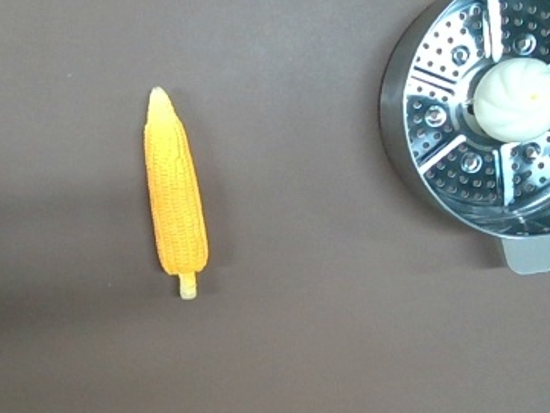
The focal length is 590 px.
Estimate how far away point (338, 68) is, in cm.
57.2
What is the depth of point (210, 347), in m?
0.632
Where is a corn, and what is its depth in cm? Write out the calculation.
Location: (177, 196)
Endpoints: (156, 87), (191, 298)
Size in pixels = √((191 - 156)² + (298 - 87)²) = 214 px
Physical size ≈ 20.9 cm
Depth = focal length × physical size / size in pixels = 590 × 20.9 / 214 = 57.6 cm
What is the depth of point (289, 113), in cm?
58.2
